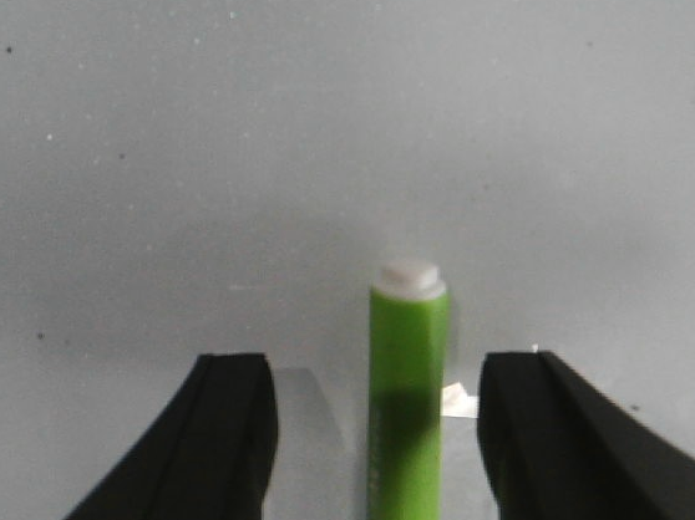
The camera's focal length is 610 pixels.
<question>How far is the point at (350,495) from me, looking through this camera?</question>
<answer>approx. 145 mm</answer>
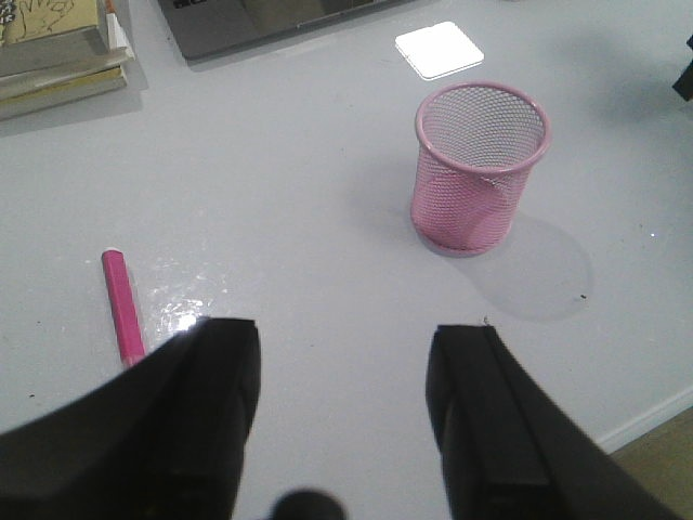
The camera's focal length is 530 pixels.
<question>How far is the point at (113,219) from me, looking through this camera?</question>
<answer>approx. 441 mm</answer>
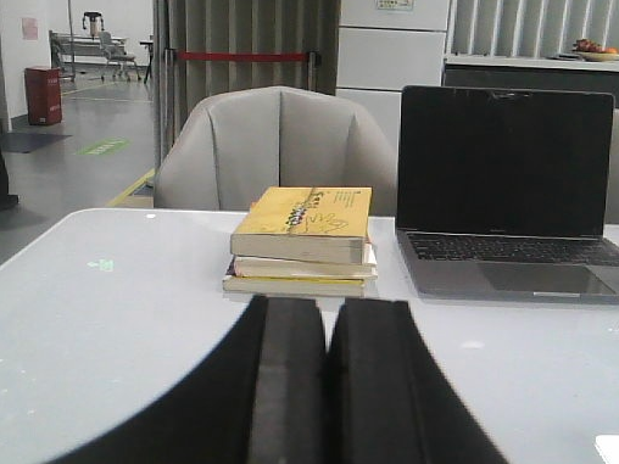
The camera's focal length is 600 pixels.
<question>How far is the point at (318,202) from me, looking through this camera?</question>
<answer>approx. 756 mm</answer>
